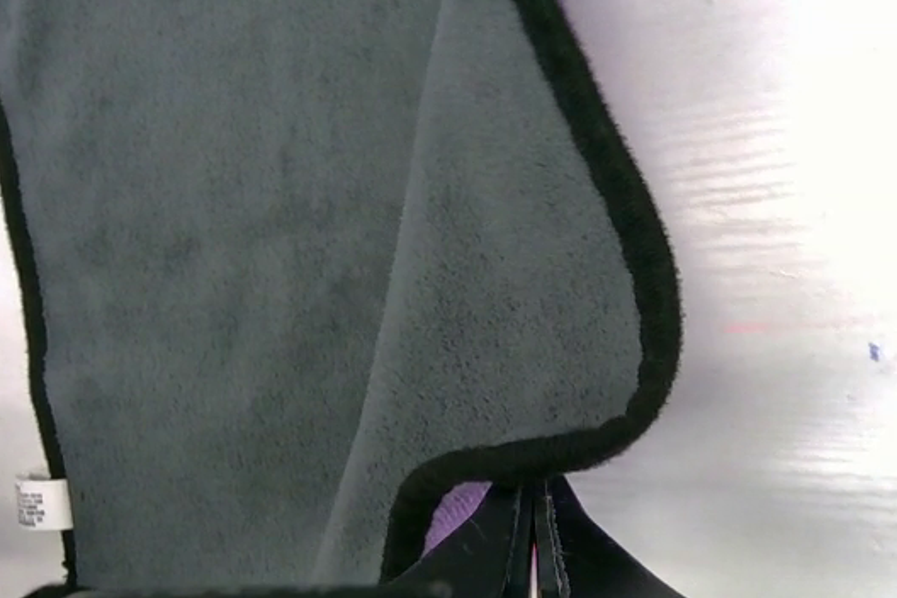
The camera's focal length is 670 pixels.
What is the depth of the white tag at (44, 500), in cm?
28.5
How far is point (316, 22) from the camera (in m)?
0.213
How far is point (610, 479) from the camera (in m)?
0.202
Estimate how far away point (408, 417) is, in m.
0.192
